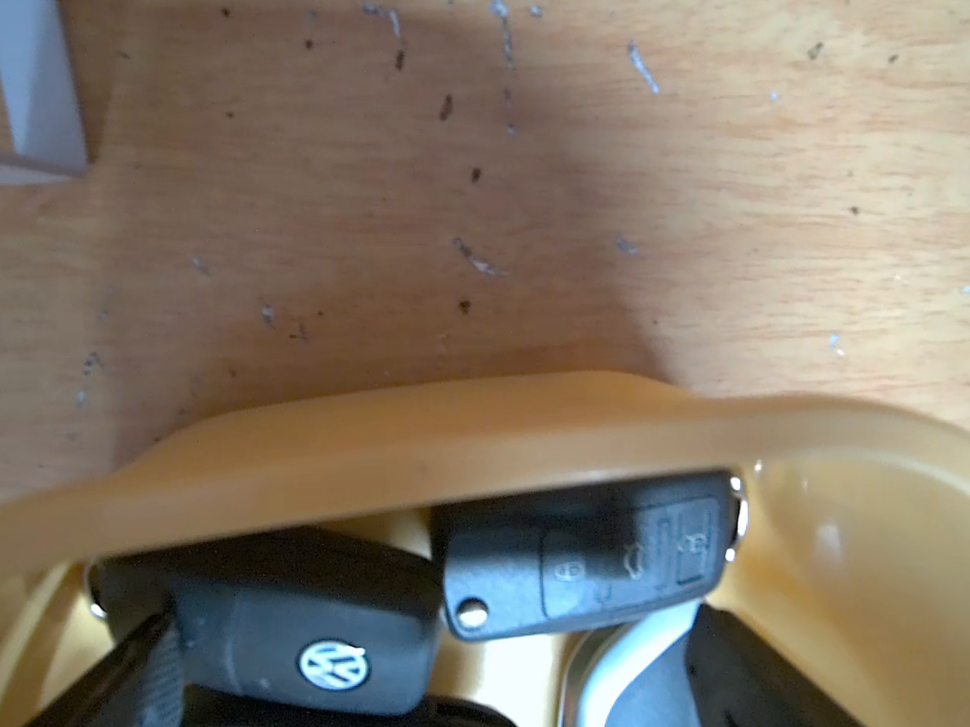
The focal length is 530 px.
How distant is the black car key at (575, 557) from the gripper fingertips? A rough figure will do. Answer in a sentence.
From the fingertips, the distance to the black car key at (575, 557) comes to 31 millimetres.
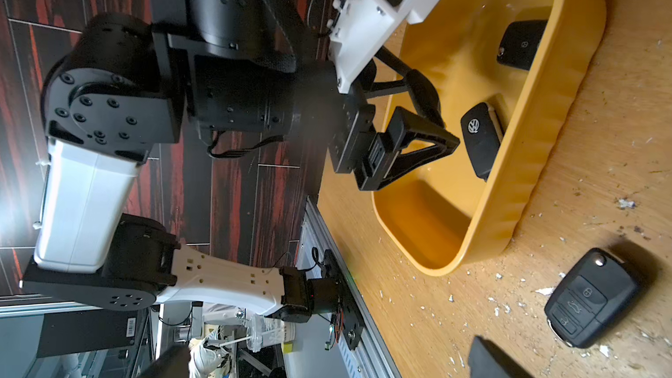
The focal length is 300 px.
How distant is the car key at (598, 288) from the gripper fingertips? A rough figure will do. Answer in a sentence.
From the fingertips, the distance to the car key at (598, 288) comes to 195 millimetres.
